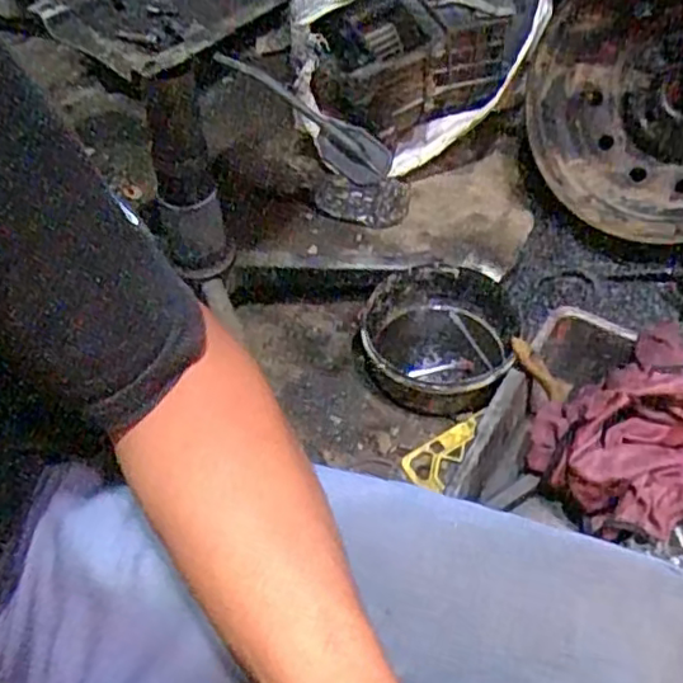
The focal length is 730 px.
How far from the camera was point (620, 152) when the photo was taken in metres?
1.049

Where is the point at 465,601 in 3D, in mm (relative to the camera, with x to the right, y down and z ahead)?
(55, 116, 326)

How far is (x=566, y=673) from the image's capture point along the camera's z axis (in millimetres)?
296

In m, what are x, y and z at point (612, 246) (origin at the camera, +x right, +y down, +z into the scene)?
(0.374, -0.130, 1.006)

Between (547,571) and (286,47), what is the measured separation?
0.904m

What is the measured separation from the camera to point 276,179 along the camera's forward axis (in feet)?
3.735

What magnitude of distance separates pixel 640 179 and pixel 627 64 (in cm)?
16.2

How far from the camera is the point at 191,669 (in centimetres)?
37.7

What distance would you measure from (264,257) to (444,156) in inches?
14.51

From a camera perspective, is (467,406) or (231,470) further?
(467,406)

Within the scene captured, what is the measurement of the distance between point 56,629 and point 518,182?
88.5cm

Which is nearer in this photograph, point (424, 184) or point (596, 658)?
point (596, 658)

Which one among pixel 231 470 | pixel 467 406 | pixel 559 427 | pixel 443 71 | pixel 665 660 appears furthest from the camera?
pixel 443 71

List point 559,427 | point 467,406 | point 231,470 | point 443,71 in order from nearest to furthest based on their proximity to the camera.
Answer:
1. point 231,470
2. point 559,427
3. point 467,406
4. point 443,71

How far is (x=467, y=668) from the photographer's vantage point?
1.017 ft

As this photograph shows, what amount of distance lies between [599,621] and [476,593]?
0.171 feet

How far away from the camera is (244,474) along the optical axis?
1.104 ft

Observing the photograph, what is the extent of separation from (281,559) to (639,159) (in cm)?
93.1

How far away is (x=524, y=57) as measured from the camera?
3.343ft

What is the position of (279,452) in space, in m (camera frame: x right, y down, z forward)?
(-0.029, 0.053, 0.348)

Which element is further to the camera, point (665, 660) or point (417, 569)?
point (417, 569)

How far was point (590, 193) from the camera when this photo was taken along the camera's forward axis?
1.018 metres

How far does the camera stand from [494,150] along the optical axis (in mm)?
1105
